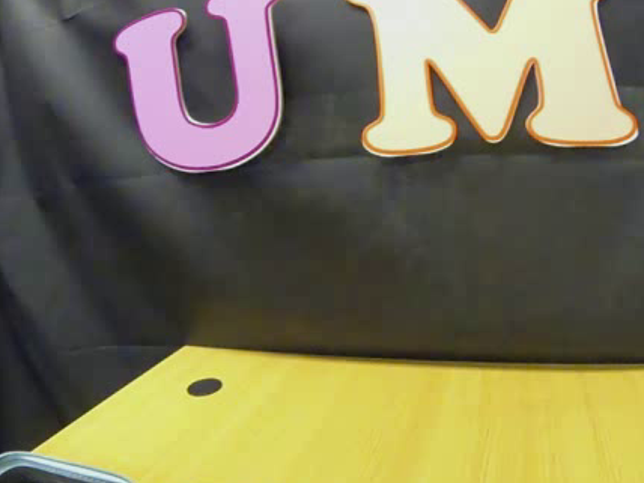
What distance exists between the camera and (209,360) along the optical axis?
75.6 cm

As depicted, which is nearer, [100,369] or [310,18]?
[310,18]

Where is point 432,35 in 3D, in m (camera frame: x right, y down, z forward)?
(0.140, -0.320, 0.584)

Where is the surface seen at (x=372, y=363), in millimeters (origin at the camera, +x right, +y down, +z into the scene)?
(76, 210, 706)

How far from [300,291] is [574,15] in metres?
0.60

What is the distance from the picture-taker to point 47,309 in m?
0.84

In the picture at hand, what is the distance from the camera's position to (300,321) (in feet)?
2.31

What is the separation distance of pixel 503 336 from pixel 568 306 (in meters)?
0.10

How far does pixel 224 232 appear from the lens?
27.78 inches

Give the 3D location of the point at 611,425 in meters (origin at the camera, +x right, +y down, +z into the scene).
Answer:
(0.333, 0.230, 0.441)

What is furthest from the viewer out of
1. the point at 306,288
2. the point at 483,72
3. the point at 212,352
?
the point at 212,352

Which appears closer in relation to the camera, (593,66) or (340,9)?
(593,66)

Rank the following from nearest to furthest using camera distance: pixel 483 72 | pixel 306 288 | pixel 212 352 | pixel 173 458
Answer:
1. pixel 173 458
2. pixel 483 72
3. pixel 306 288
4. pixel 212 352

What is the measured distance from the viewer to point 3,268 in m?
0.84

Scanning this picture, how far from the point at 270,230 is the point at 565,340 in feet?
1.51

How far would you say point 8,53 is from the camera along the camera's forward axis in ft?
2.50

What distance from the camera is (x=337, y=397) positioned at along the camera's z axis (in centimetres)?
61.7

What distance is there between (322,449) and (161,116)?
1.907 ft

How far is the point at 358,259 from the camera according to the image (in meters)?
0.66

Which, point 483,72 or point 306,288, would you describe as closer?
point 483,72

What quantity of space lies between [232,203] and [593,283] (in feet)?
1.73

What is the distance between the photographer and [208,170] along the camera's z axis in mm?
692

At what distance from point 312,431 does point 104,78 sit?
0.70 m
